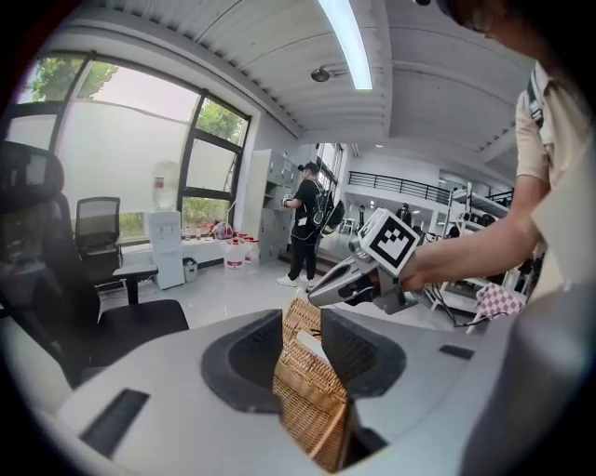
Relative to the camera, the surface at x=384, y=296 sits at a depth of 201 millimetres.
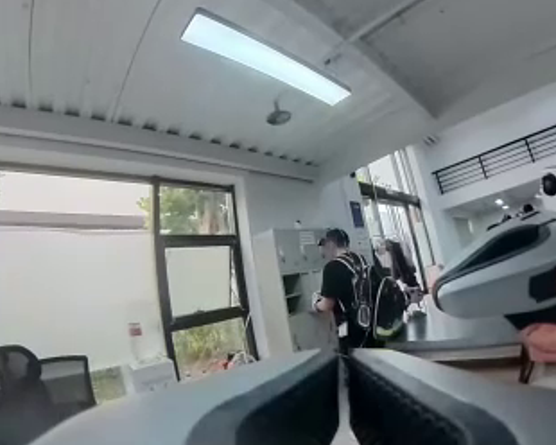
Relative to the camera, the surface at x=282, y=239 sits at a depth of 2870 millimetres.
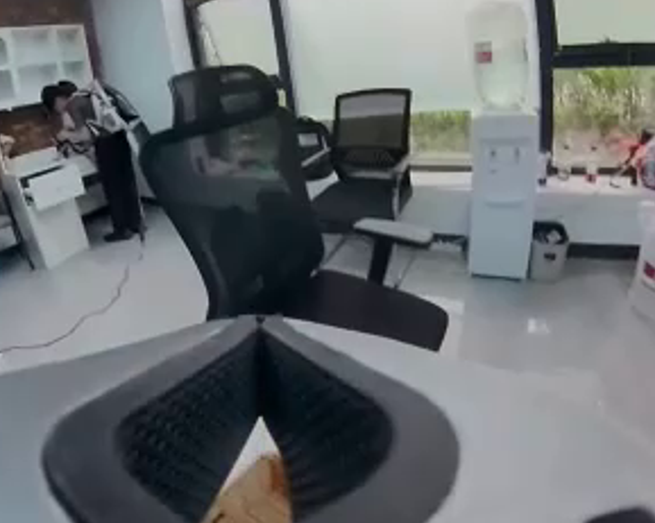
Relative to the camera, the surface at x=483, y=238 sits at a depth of 1790 millimetres.
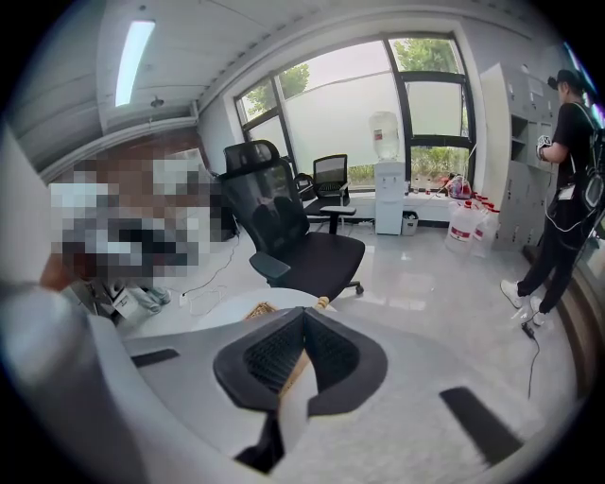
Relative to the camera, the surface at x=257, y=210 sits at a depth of 804 millimetres.
